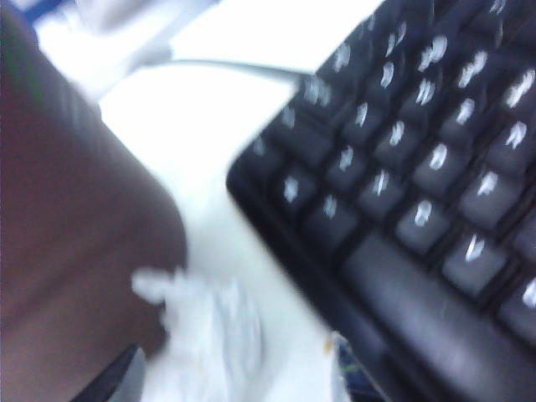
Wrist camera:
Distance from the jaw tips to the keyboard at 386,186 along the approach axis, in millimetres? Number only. 60
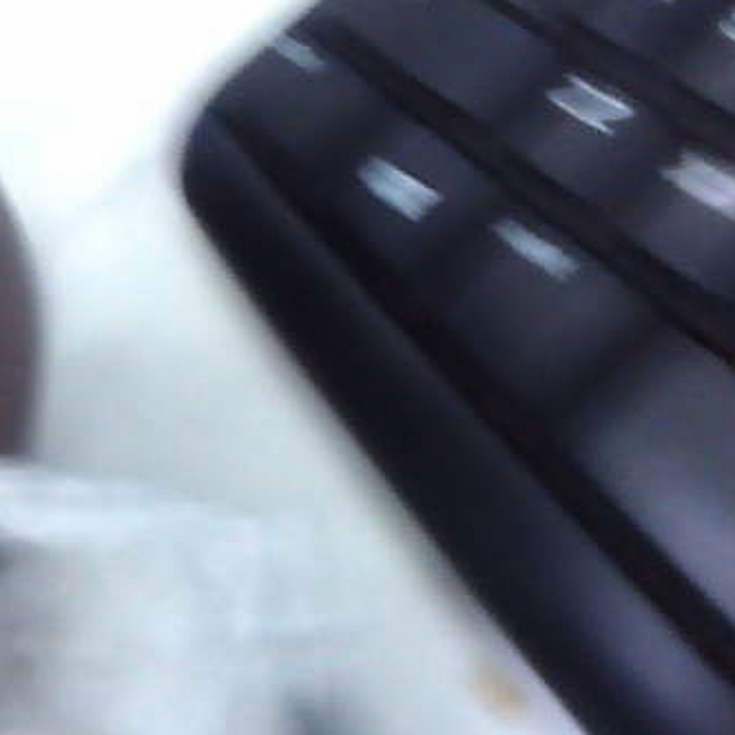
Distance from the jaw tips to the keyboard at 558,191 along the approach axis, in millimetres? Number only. 51
